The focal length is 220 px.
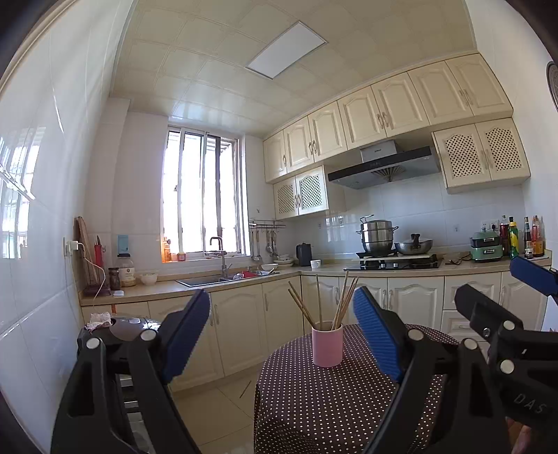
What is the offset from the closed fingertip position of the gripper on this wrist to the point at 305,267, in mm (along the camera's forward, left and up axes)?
(2058, -247, -327)

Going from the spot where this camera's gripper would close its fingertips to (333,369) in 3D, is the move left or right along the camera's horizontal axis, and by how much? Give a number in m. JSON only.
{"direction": "right", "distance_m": 0.134}

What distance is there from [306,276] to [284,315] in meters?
0.39

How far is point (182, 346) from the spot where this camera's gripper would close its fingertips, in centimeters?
6.9

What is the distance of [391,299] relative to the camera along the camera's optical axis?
1.28 metres

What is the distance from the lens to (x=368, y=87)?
1451mm

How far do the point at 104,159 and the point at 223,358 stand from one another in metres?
1.77

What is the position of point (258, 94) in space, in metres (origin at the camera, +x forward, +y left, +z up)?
(1.671, 0.213, 1.260)

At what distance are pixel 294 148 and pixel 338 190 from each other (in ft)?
2.08

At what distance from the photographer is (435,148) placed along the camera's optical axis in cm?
124.4

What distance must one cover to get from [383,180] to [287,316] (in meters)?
1.47

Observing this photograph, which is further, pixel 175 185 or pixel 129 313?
pixel 175 185

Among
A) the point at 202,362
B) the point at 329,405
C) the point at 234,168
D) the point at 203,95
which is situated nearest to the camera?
the point at 329,405

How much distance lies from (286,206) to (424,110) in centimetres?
174.9

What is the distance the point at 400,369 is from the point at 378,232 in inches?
66.18

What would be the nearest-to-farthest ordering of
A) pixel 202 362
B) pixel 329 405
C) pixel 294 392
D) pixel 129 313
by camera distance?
pixel 329 405, pixel 294 392, pixel 129 313, pixel 202 362

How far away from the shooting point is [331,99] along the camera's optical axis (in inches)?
68.63

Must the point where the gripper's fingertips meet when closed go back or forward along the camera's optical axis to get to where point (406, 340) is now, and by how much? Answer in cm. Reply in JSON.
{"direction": "back", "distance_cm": 5.5}

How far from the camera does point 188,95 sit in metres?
1.49

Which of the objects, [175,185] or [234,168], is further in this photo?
[234,168]

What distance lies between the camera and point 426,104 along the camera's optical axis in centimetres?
111.0

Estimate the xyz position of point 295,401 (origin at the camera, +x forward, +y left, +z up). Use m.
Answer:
(0.352, -0.029, -0.361)

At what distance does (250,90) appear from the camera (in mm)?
1589

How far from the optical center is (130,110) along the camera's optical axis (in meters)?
1.43

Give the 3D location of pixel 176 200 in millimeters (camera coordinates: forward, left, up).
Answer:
(1863, 1006, 305)

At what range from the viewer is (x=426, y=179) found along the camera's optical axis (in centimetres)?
152.4

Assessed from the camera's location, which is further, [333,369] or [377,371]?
[333,369]
